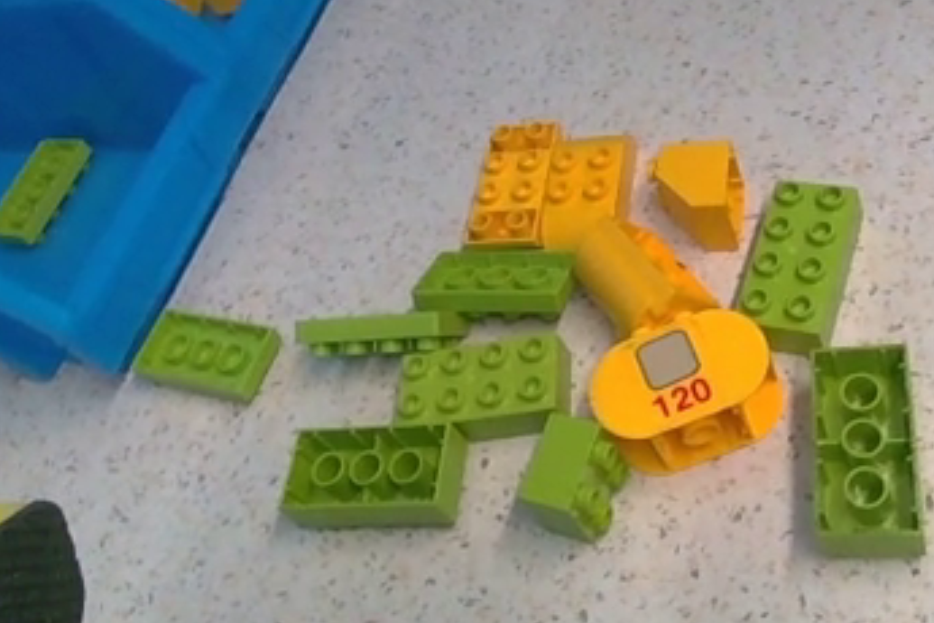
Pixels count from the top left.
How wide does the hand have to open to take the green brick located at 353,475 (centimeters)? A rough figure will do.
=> about 4 cm
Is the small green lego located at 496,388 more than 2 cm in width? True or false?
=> true
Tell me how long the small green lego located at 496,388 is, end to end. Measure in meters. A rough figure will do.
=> about 0.07 m
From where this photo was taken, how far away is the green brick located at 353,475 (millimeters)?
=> about 383 mm
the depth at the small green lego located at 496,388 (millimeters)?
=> about 389 mm
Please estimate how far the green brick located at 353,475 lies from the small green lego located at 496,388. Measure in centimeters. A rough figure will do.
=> about 6 cm
